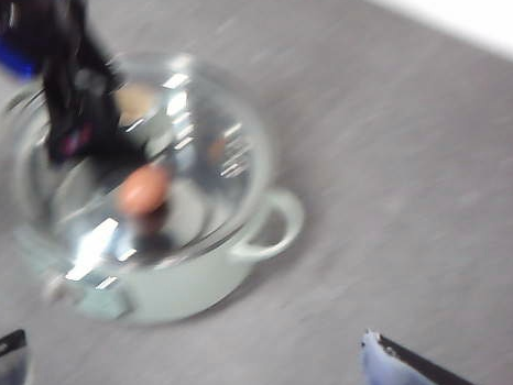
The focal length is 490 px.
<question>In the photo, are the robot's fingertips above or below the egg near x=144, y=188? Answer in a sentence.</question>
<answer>The robot's fingertips appear below the egg near x=144, y=188 in the photo.</answer>
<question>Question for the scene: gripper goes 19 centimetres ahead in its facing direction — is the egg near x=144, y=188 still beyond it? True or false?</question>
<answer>true</answer>
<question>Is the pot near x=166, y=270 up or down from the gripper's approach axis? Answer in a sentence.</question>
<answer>To aim directly at the pot near x=166, y=270, the end effector must shift, in its own frame, down.</answer>
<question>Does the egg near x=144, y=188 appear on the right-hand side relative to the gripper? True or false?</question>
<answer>false</answer>
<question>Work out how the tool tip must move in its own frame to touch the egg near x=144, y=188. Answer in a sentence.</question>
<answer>In gripper coordinates, the offset from the fingertips to the egg near x=144, y=188 is 2.0 inches to the left, 1.9 inches down and 13.9 inches forward.</answer>
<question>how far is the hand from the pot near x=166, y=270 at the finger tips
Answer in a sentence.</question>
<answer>The gap between the jaw tips and the pot near x=166, y=270 is about 10.2 inches.</answer>
